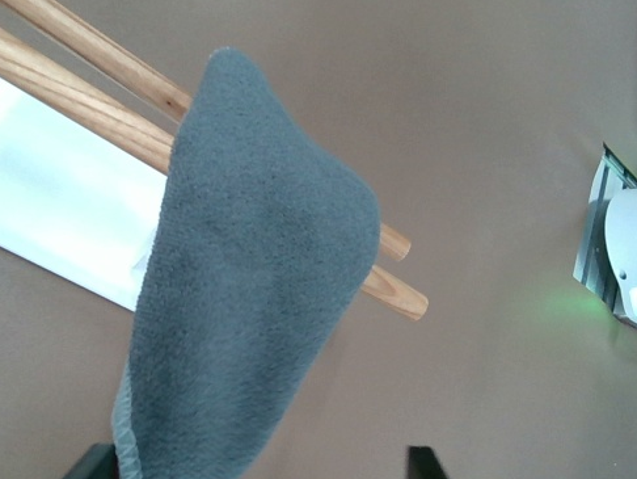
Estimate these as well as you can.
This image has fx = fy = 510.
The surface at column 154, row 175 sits 32 centimetres from the camera.
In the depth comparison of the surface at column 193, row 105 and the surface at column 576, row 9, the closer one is the surface at column 193, row 105.
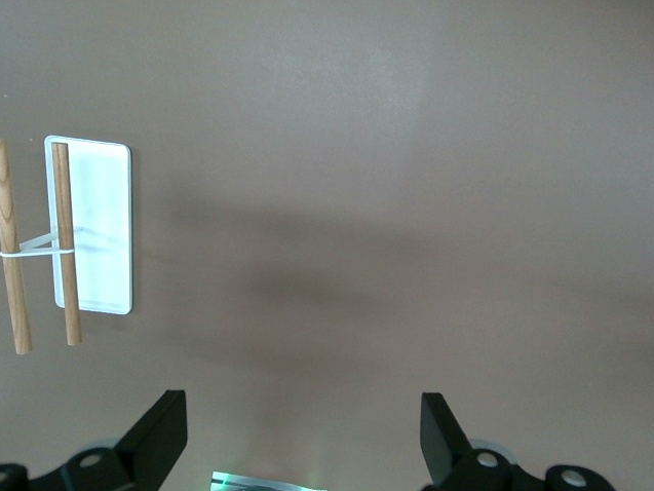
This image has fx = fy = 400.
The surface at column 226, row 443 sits 64 centimetres from the camera.
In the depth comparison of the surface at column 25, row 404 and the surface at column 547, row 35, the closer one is the surface at column 547, row 35.
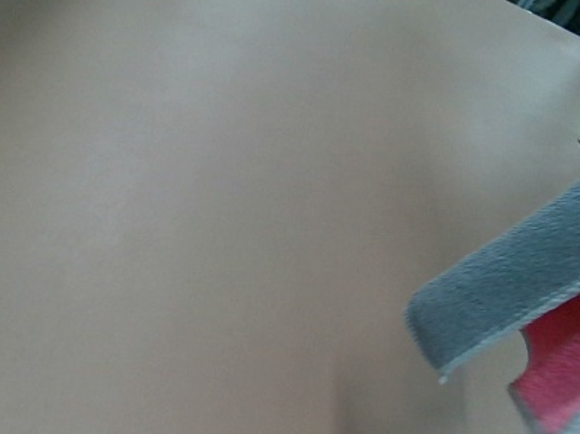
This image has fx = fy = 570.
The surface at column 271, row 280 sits 49 centimetres from the camera.
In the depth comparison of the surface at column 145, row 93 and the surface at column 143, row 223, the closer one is the surface at column 143, row 223.
